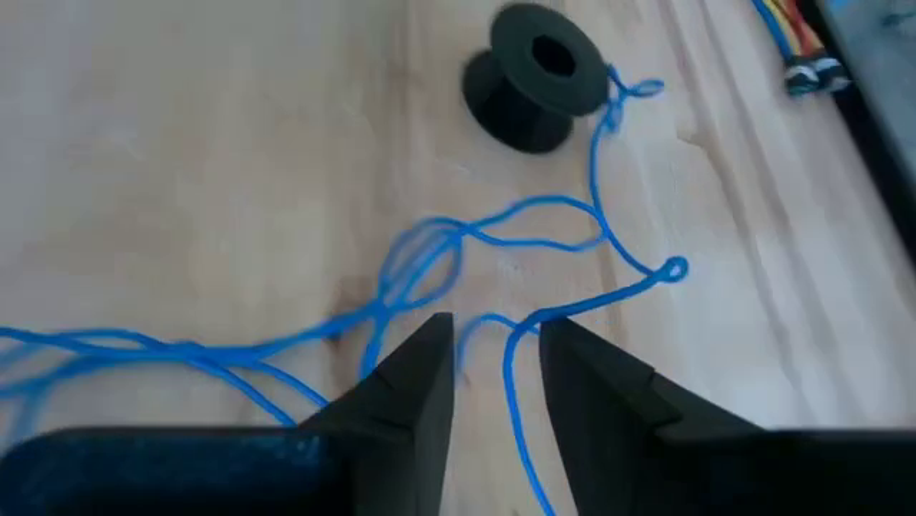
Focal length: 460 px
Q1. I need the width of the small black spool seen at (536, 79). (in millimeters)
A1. approx. 70mm

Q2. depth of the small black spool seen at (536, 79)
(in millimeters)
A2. approx. 208mm

